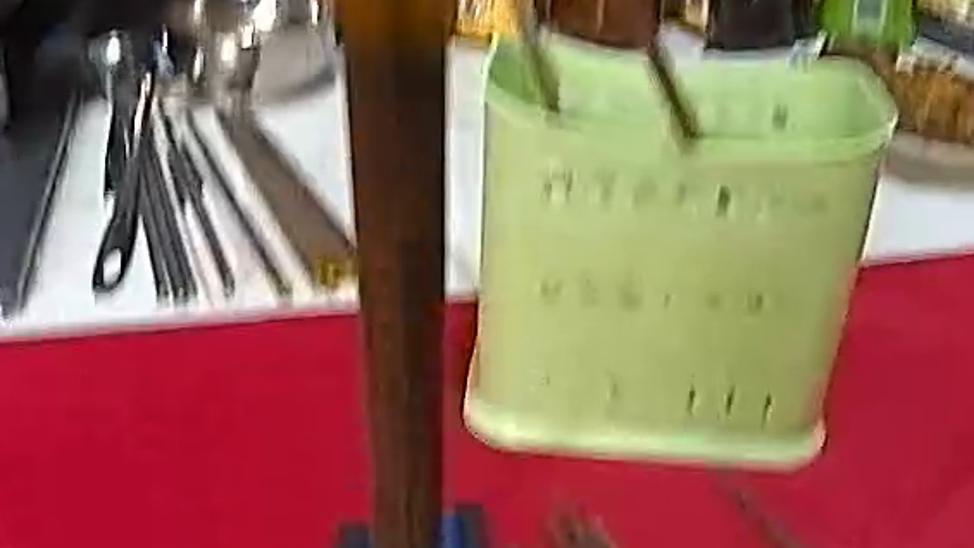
Operator: What's the range from the camera to the green utensil holder at (669, 273)? Answer in a sentence.
Robot: From the lens, the green utensil holder at (669, 273) is about 35.2 cm away.
